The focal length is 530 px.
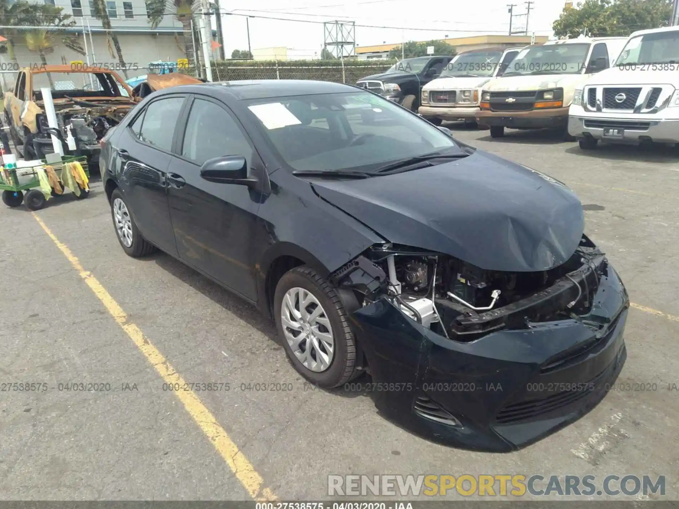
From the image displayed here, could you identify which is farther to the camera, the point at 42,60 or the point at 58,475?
the point at 42,60

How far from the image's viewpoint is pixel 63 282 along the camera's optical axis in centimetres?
497

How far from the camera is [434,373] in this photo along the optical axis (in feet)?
8.13

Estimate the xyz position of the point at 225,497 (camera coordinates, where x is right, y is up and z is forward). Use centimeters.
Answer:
(-53, -112, 243)

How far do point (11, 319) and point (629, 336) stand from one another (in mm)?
4656

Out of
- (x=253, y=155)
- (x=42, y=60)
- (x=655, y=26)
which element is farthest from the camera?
(x=655, y=26)

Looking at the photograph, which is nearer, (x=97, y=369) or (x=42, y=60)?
(x=97, y=369)

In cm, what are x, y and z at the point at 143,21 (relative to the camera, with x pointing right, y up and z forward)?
(-1684, 2005, 4548)

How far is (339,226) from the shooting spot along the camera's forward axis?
9.31 feet

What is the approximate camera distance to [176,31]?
141 ft

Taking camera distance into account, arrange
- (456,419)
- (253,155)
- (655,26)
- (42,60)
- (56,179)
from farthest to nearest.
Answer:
(655,26)
(42,60)
(56,179)
(253,155)
(456,419)

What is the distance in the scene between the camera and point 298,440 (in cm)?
277

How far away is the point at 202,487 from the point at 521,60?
40.1ft

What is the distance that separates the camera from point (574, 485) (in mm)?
2439

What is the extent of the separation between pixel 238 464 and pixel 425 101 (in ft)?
42.0

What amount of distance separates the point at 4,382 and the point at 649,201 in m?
7.03

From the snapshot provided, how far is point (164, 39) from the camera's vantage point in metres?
47.2

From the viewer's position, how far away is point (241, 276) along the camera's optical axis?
357cm

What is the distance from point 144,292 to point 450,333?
3.10 m

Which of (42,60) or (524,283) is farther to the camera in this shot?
(42,60)

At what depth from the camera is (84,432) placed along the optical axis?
2.89m

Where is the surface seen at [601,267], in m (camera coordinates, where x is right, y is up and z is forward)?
(1.58, -0.08, 3.20)

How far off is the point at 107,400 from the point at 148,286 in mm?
1767
